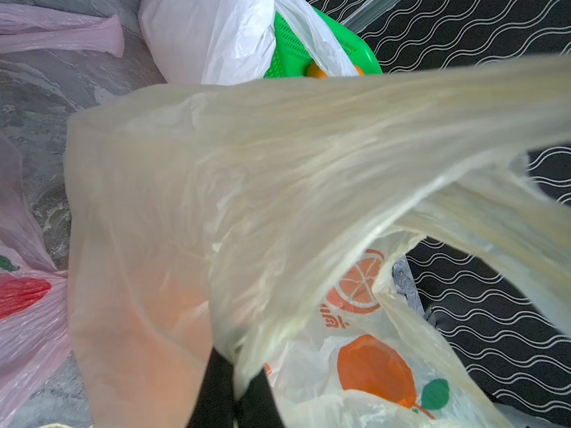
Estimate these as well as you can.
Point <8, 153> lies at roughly 19.2 cm from the camera.
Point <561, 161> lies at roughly 61.1 cm from the camera.
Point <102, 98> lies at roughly 25.9 cm from the camera.
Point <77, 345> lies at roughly 20.3 cm from the camera.
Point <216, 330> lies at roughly 8.8 cm from the camera.
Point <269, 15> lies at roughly 24.2 cm from the camera.
